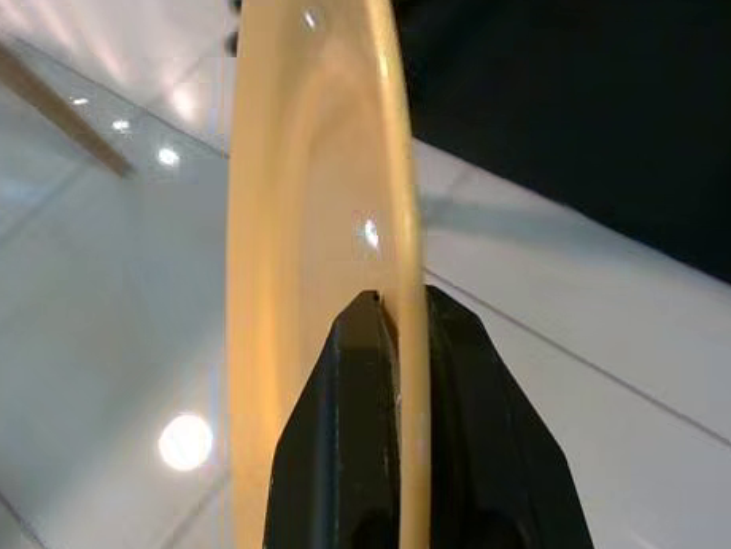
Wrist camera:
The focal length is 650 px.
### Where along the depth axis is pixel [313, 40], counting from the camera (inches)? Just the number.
5.8

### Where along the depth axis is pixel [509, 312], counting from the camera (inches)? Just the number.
32.6

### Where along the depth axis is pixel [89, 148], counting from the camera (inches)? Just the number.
40.2

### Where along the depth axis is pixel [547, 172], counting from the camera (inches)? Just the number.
36.1

